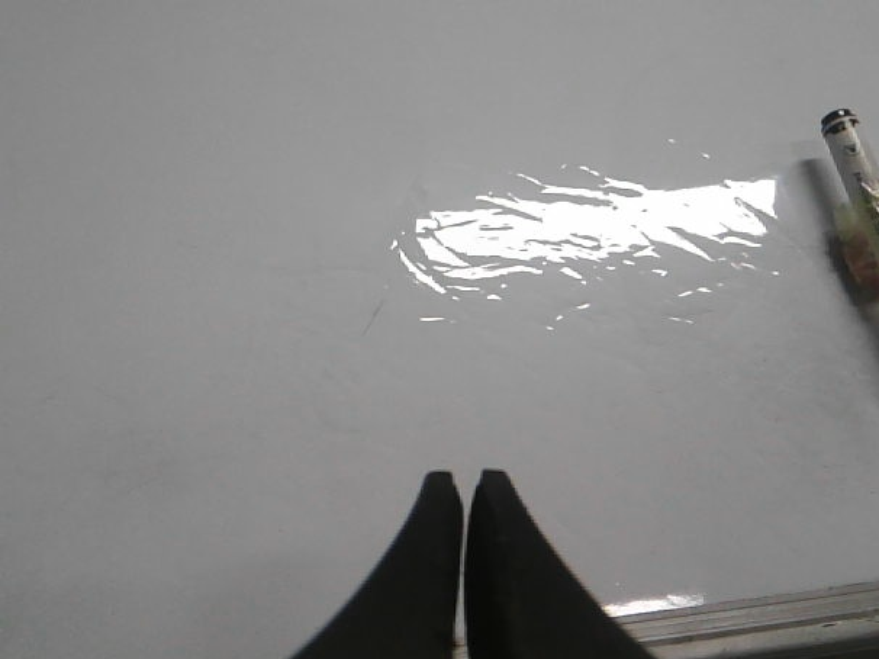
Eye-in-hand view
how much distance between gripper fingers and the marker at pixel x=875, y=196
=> 26.6 cm in a straight line.
